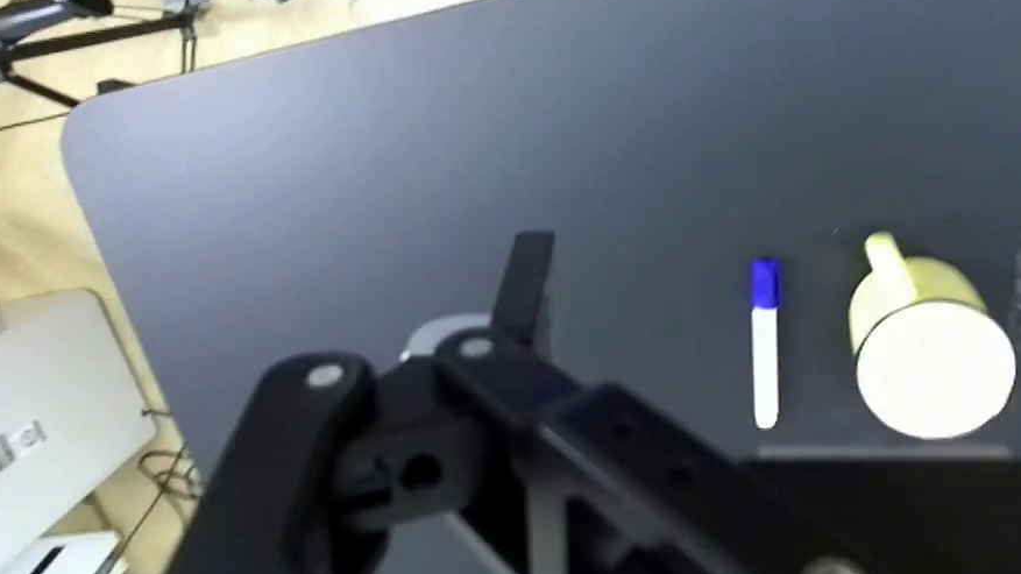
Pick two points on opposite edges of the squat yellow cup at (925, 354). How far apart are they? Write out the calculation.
Physical span ≈ 11.5 cm
Opposite edges: (869, 273), (977, 427)
Span in pixels = sqrt((977 - 869)^2 + (427 - 273)^2) = 188 px
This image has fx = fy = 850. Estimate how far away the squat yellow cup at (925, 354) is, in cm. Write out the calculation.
Depth = focal length * physical span / span in pixels = 850 * 11.5 / 188 = 52.0 cm
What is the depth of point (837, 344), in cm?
61.8
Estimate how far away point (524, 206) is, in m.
0.622
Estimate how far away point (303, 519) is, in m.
0.085
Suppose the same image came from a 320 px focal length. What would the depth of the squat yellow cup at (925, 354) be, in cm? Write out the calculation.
Depth = focal length * physical span / span in pixels = 320 * 11.5 / 188 = 19.6 cm
